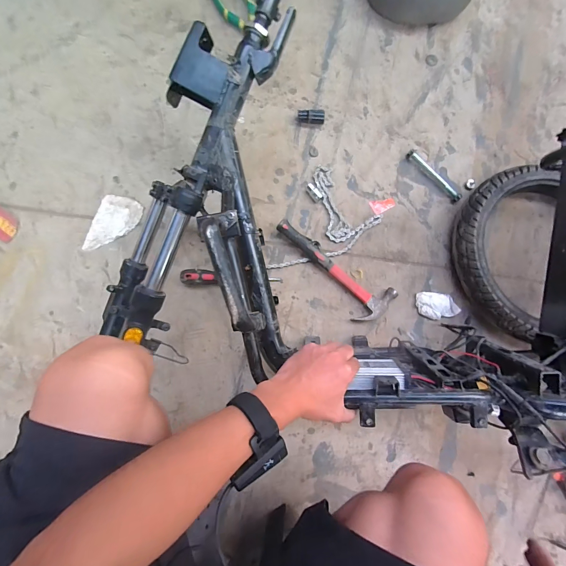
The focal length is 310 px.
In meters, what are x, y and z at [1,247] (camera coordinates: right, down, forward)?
(-0.579, -0.072, 0.629)

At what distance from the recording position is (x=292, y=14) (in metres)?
0.470

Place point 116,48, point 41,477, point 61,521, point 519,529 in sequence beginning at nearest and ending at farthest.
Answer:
1. point 61,521
2. point 41,477
3. point 519,529
4. point 116,48

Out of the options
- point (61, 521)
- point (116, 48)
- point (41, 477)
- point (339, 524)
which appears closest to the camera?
point (61, 521)

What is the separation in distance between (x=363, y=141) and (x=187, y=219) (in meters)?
0.457

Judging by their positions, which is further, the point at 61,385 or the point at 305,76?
the point at 305,76

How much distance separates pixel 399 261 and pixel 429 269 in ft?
0.218

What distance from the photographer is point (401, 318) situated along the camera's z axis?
25.06 inches

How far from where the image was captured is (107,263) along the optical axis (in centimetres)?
63.3

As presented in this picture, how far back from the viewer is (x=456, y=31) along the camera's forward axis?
73.1 cm

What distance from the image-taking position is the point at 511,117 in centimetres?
69.8

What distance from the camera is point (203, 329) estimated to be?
62.6 cm

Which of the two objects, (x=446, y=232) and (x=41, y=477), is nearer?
(x=41, y=477)

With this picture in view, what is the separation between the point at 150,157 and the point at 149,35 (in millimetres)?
309

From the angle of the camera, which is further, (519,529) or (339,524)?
(519,529)

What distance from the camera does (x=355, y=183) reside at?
67.3 cm

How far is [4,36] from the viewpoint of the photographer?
691mm

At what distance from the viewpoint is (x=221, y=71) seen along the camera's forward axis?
0.467 m

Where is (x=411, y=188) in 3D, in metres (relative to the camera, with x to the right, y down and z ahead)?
(0.283, -0.208, 0.675)

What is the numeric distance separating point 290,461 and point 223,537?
0.555 ft

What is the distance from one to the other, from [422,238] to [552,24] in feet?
2.103

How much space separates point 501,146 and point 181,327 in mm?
813

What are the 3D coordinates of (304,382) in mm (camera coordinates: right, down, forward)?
(25, 117, 360)
